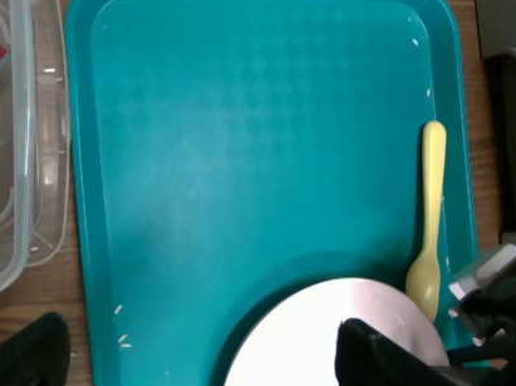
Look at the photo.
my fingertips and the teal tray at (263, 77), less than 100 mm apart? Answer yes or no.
No
